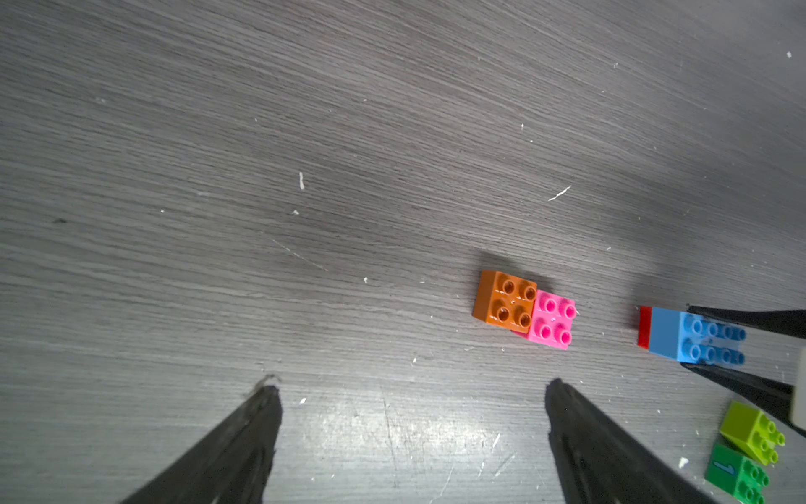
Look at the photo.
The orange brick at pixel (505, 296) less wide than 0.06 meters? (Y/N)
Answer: Y
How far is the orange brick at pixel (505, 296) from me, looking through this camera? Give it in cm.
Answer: 17.8
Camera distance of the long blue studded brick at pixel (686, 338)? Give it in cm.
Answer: 19.0
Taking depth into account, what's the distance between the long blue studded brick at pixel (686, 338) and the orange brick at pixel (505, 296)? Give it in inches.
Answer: 5.1
